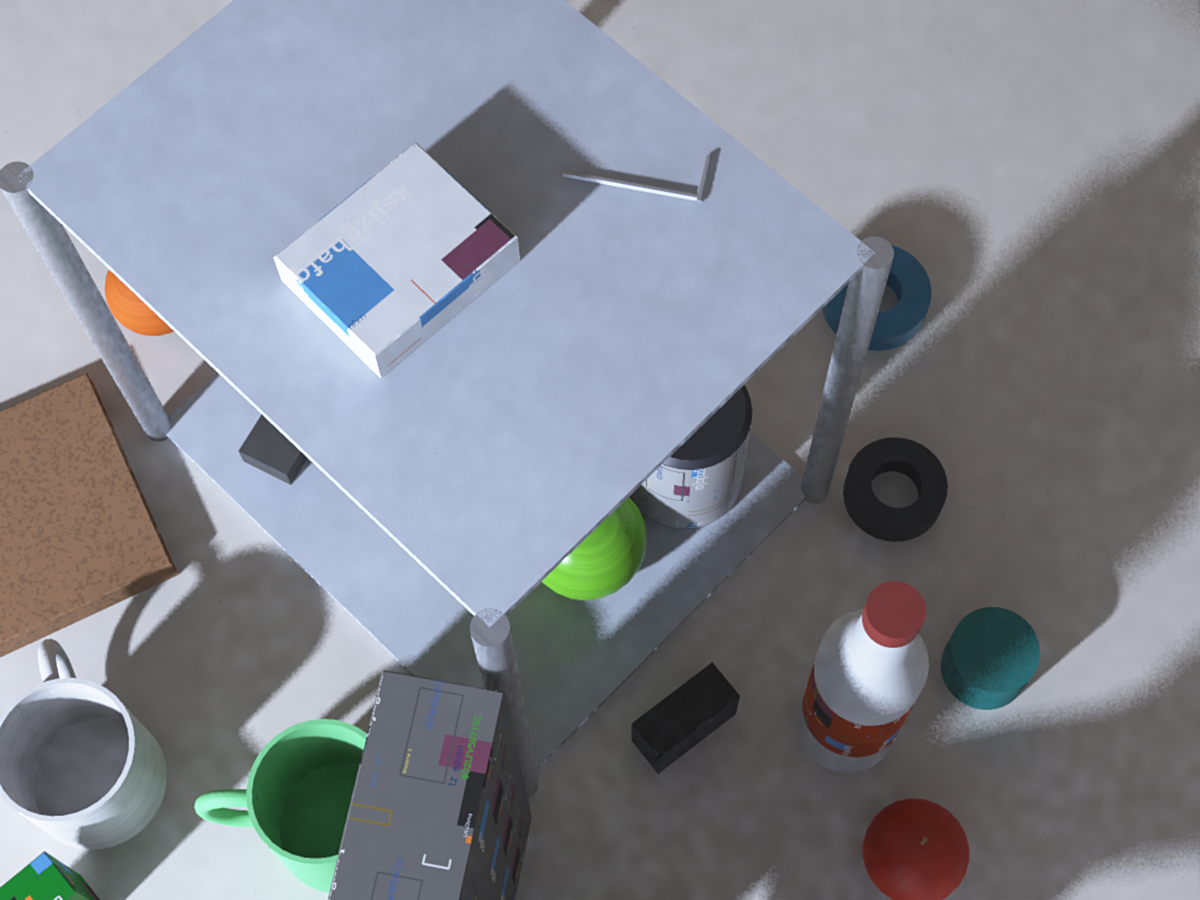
### Who's closer to the camera, the box located at 398,259 or the cylinder located at 990,658?
The box.

### Who's closer to the camera, the spot at pixel 844,721 or the spot at pixel 745,467?
The spot at pixel 844,721.

### At what distance from the camera does the spot at pixel 49,403 appear (cm)?
123.8 centimetres.

### How far does the spot at pixel 126,295 lie from the point of view of this shot (cm)?
123.4 centimetres.

